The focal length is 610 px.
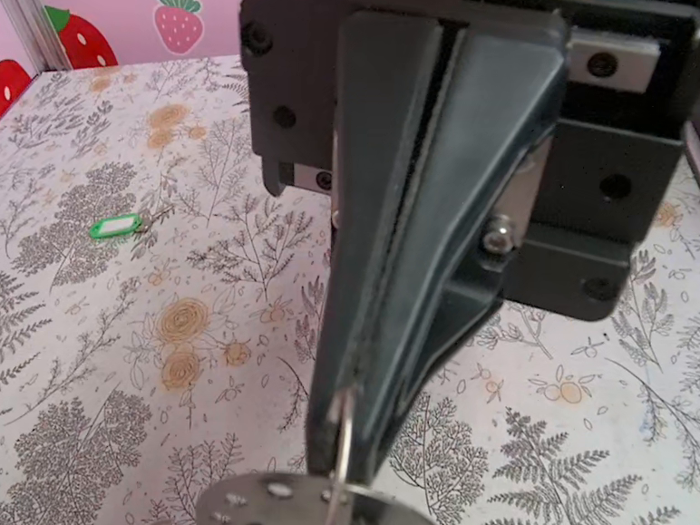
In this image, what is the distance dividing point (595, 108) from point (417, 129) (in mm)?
50

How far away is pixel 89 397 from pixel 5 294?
0.485 ft

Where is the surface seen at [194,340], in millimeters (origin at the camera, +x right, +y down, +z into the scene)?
(-112, 50, 432)

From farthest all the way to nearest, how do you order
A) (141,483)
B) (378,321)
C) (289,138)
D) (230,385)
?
(230,385) > (141,483) > (289,138) > (378,321)

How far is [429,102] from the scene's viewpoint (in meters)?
0.119

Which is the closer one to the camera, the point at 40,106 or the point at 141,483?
the point at 141,483

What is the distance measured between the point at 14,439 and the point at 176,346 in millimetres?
116

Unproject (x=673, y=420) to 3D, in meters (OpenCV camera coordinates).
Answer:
(0.174, 0.078, 0.351)

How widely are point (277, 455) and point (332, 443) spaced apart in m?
0.291

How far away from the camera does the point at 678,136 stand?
134mm

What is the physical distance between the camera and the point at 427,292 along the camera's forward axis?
9.9cm

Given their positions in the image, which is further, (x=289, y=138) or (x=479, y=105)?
(x=289, y=138)

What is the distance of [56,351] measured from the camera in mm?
443

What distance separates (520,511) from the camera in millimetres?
330

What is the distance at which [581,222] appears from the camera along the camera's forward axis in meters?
0.150

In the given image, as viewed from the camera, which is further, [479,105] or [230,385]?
[230,385]

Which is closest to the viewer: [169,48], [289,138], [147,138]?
[289,138]

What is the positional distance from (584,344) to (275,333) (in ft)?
0.652

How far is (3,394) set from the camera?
42.5 centimetres

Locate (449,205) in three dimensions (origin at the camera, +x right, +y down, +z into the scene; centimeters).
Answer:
(1.6, -0.9, 10.4)

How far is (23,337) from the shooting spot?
45.7 cm

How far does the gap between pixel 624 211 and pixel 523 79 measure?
0.160 ft

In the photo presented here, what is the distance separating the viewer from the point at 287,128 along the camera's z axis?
155 millimetres
